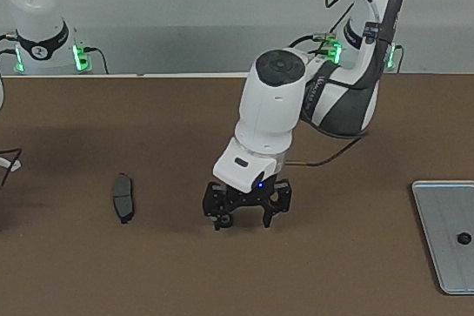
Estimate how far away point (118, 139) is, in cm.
113.5
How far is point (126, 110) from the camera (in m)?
1.18
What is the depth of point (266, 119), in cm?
74.9
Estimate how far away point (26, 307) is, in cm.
90.7
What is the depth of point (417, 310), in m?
0.92
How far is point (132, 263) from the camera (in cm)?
96.2
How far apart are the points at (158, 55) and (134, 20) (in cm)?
17.9
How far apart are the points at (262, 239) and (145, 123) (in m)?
0.37
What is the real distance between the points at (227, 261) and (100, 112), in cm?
45.2
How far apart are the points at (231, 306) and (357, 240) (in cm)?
27.1
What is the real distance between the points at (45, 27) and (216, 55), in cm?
89.5
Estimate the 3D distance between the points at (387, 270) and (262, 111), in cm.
42.1
